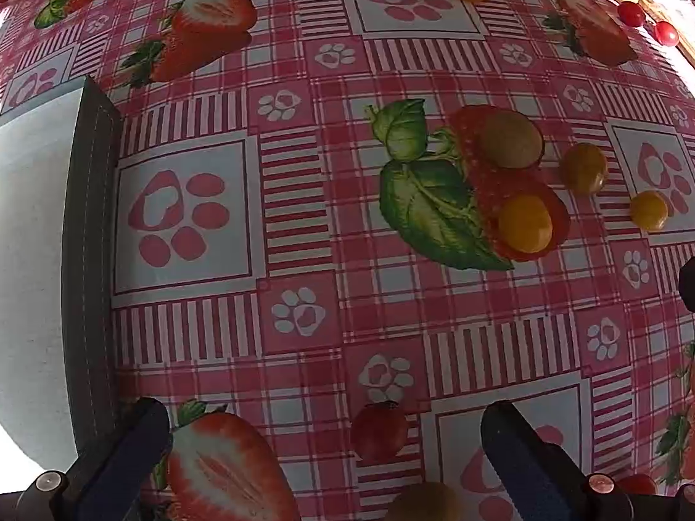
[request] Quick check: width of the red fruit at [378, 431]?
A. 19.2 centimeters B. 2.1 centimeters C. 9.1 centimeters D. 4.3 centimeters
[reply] B
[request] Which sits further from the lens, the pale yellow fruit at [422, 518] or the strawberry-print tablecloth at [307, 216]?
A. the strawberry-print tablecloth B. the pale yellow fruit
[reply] A
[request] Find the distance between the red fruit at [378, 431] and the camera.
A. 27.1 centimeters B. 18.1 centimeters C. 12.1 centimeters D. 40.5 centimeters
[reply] C
